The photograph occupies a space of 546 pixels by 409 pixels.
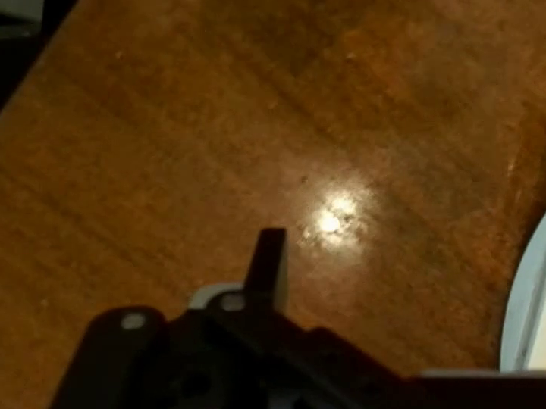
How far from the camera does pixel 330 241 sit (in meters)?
0.282

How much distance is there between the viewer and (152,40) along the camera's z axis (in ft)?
0.846

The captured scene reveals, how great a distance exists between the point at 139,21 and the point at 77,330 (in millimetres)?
167

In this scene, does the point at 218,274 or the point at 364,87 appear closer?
the point at 364,87

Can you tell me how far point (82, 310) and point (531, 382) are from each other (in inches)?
10.34

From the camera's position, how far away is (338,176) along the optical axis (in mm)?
270

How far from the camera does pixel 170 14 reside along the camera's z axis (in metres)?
0.253

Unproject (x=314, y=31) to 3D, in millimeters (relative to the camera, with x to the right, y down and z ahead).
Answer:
(19, -78, 249)

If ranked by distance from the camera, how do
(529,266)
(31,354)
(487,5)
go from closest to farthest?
(487,5)
(529,266)
(31,354)

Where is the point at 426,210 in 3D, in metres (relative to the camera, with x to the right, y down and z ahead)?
(0.077, 0.003, 0.272)

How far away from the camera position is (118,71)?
264 mm

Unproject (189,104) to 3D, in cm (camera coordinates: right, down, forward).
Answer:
(-3.8, -4.7, 26.6)

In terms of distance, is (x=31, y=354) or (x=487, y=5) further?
(x=31, y=354)

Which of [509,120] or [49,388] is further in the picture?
[49,388]

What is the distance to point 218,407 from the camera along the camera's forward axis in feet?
0.390

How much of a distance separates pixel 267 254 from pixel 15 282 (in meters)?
0.215

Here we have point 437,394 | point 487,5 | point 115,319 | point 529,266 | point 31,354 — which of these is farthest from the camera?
point 31,354

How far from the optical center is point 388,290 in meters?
0.288

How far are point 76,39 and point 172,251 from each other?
4.37 inches

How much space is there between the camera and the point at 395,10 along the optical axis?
0.793 feet

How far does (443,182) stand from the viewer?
0.872 ft

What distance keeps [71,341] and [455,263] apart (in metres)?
0.210

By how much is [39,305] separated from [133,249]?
0.203 feet
